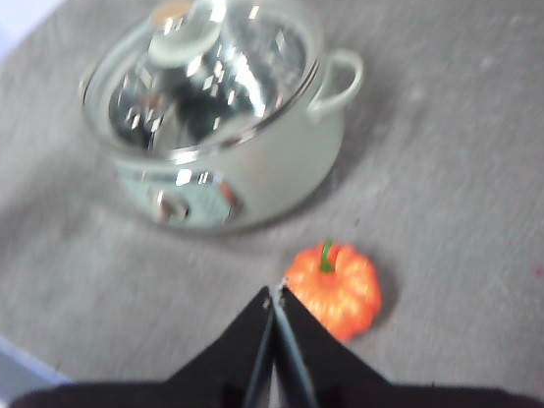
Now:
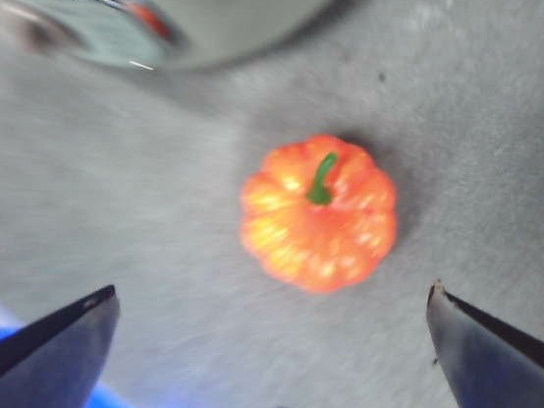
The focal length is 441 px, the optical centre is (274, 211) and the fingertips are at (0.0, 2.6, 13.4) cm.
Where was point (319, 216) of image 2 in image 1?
[329, 280]
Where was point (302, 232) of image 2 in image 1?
[320, 290]
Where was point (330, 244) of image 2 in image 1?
[337, 295]
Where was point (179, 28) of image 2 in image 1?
[240, 196]
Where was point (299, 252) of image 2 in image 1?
[319, 302]
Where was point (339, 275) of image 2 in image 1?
[347, 314]
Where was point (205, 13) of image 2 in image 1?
[254, 187]
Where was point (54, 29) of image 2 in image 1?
[178, 203]
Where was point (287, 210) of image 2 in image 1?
[309, 280]
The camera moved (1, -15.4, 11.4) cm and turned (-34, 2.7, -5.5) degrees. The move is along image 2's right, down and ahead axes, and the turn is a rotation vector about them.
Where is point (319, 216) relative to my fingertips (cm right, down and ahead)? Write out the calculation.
Same point in image 1: (329, 280)
Lens distortion: small
With the camera's turn undone = (329, 280) rotated by (34, -2.7, 5.5) degrees = (317, 10)
Shift in y = 10 − 216 = -206 px
Pixels from centre = 10 − 211 = -201 px
Depth = (focal length × move down − pixels from centre × move ahead) / shift = (441 × (-15.4) − (-201) × 11.4) / (-206) = (-6791.4 − (-2291.4)) / (-206) = -4500 / (-206) = 21.8 cm
Right of the camera = (x − centre x) × depth / focal length = (319 − 274) × 21.8 / 441 = 2.2 cm
Down from the camera = (y − centre y) × depth / focal length = (216 − 211) × 21.8 / 441 = 0.2 cm
From the fingertips = (right, down, depth) − fingertips = (2.2, 0.2, 21.8) − (0.0, 2.6, 13.4) = (2.2, -2.4, 8.4) cm
If I closed now, would that point be between the fingertips? no
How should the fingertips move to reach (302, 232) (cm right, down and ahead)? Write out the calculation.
Same point in image 1: (320, 290)
Lens distortion: small
With the camera's turn undone = (320, 290) rotated by (34, -2.7, 5.5) degrees = (306, 20)
Shift in y = 20 − 232 = -212 px
Pixels from centre = 20 − 211 = -191 px
Depth = (focal length × move down − pixels from centre × move ahead) / shift = (441 × (-15.4) − (-191) × 11.4) / (-212) = (-6791.4 − (-2177.4)) / (-212) = -4614 / (-212) = 21.8 cm
Right of the camera = (x − centre x) × depth / focal length = (302 − 274) × 21.8 / 441 = 1.4 cm
Down from the camera = (y − centre y) × depth / focal length = (232 − 211) × 21.8 / 441 = 1.0 cm
From the fingertips = (right, down, depth) − fingertips = (1.4, 1.0, 21.8) − (0.0, 2.6, 13.4) = (1.4, -1.6, 8.4) cm
If I closed now, would that point be between the fingertips? no
